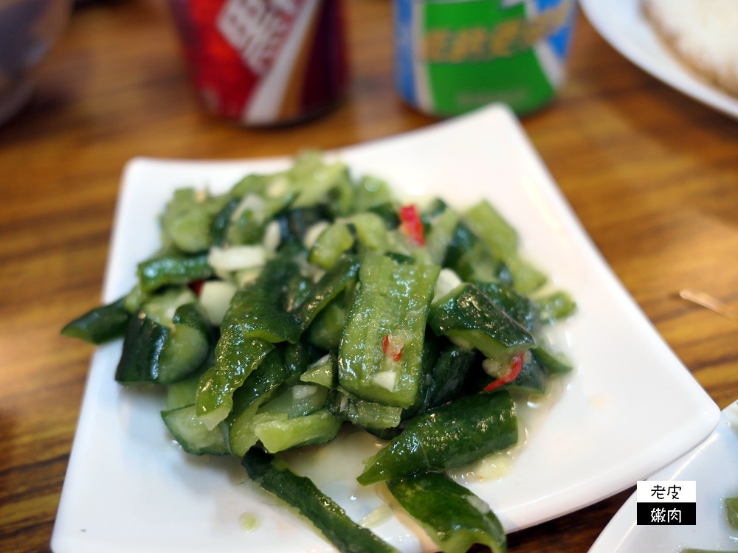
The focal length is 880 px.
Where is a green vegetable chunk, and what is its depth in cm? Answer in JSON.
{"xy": [446, 437], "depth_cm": 23.4}
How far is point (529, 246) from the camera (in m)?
0.307
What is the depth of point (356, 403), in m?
0.239
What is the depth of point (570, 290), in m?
0.285
